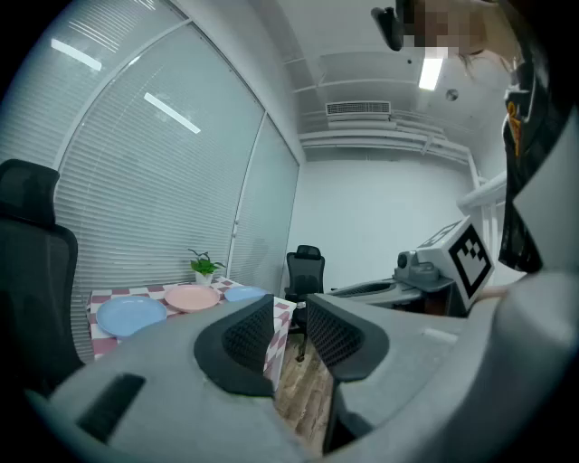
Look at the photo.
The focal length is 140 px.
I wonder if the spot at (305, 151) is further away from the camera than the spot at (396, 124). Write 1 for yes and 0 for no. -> 1
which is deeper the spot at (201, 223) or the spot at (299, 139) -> spot at (299, 139)
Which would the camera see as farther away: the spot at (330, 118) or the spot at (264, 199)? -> spot at (330, 118)
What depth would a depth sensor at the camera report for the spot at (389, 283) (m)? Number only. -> 0.13
